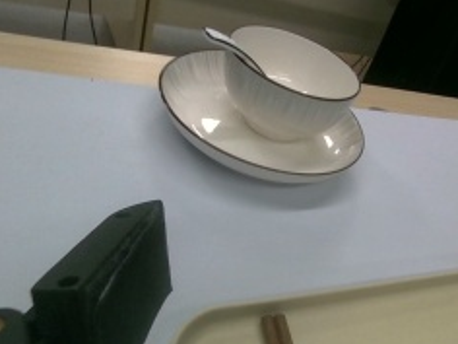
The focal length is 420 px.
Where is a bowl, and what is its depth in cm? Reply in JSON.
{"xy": [294, 100], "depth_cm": 30.5}
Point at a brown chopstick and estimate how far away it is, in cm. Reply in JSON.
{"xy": [276, 327], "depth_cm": 23.1}
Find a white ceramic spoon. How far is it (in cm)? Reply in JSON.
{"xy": [218, 37], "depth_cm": 28.6}
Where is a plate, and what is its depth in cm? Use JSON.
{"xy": [309, 160], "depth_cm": 35.9}
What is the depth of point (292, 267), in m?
0.277
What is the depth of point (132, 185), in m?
0.278
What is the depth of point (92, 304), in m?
0.065
